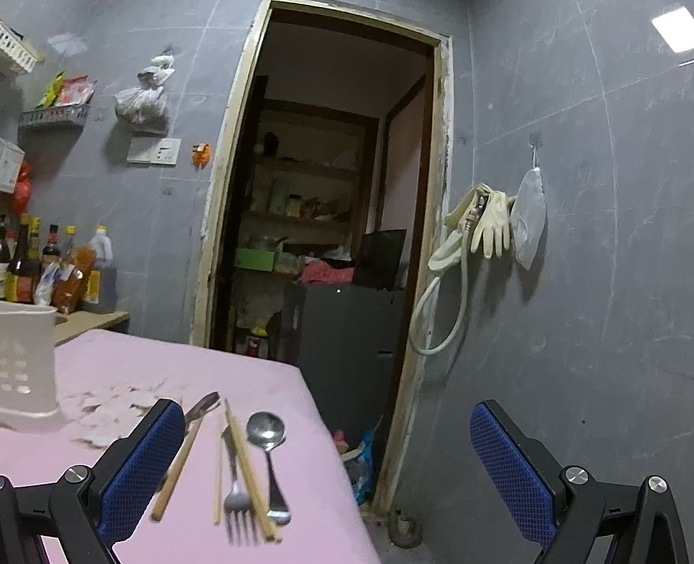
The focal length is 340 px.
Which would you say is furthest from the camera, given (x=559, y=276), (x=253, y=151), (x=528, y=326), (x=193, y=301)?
(x=253, y=151)

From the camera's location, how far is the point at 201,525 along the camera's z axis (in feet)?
0.618

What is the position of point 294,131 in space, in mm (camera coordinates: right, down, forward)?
(-363, -1085, 2263)

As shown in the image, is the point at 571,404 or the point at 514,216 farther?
the point at 514,216

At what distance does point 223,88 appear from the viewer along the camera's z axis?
91.6cm

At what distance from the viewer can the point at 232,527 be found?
19.6 cm

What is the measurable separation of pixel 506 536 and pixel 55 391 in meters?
0.984

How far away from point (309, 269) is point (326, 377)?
844 mm

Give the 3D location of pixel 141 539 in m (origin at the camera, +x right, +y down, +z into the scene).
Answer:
(-0.140, 0.178, 0.151)

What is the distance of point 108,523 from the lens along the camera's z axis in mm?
47

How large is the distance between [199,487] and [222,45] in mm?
1231

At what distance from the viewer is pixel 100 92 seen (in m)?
0.797

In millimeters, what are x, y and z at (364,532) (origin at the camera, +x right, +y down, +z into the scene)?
(18, 205, 226)

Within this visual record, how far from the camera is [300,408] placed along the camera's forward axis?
0.450 m

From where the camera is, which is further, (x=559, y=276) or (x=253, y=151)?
(x=253, y=151)

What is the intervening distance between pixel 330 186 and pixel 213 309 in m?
1.557

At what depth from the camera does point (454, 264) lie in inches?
39.32

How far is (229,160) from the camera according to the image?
0.957 meters

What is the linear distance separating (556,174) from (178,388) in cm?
93.7

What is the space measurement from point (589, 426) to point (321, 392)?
1.093 metres

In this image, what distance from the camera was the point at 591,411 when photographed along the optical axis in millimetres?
528

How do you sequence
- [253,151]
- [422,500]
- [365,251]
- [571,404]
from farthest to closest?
1. [253,151]
2. [365,251]
3. [422,500]
4. [571,404]

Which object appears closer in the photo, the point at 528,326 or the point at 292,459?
the point at 292,459
